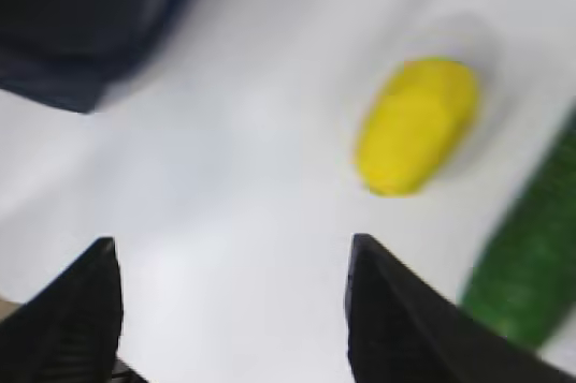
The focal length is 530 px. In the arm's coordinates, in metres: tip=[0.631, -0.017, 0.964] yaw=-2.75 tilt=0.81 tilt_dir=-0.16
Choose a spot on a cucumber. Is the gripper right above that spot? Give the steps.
Cucumber: at (531, 266)
Spot straight below the gripper: (472, 202)
Error right in the picture ≈ 0.033 m
Error up in the picture ≈ -0.020 m
Picture right, in the arm's axes = (cos(yaw), sin(yaw)) = (cos(-2.75), sin(-2.75)) = (-0.924, -0.382)
Picture up, in the arm's axes = (-sin(yaw), cos(yaw)) = (0.382, -0.924)
Move = error right × picture right + error up × picture up = 0.033 × (-0.924, -0.382) + (-0.020) × (0.382, -0.924) = (-0.038, 0.006) m
New position = tip + move = (0.631, -0.017) + (-0.038, 0.006) = (0.593, -0.011) m
Length of the move = √((-0.038)² + 0.006²) = 0.038 m
Lined up (within 0.02 m)? 0.038 ≥ 0.02, so no
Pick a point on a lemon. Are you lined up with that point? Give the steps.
Lemon: at (416, 124)
Spot straight below the gripper: (472, 202)
Error right in the picture ≈ -0.010 m
Error up in the picture ≈ 0.038 m
Picture right, in the arm's axes = (cos(yaw), sin(yaw)) = (cos(-2.75), sin(-2.75)) = (-0.924, -0.382)
Picture up, in the arm's axes = (-sin(yaw), cos(yaw)) = (0.382, -0.924)
Move = error right × picture right + error up × picture up = -0.010 × (-0.924, -0.382) + 0.038 × (0.382, -0.924) = (0.024, -0.031) m
New position = tip + move = (0.631, -0.017) + (0.024, -0.031) = (0.655, -0.048) m
Length of the move = √(0.024² + (-0.031)²) = 0.039 m
Lined up (within 0.02 m)? 0.039 ≥ 0.02, so no
